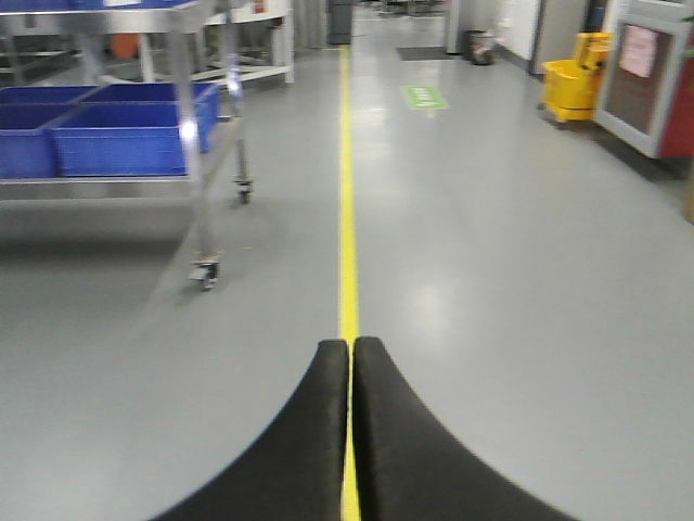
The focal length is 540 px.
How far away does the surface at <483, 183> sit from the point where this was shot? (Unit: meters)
Around 2.617 m
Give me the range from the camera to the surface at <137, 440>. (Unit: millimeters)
Around 1298 mm
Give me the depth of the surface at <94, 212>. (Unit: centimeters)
Around 244.8 cm
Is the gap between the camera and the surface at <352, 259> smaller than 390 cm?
Yes
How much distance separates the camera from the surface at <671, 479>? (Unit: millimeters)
Around 1185 mm
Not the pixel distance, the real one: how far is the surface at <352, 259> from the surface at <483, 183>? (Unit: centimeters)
Around 97.2 cm
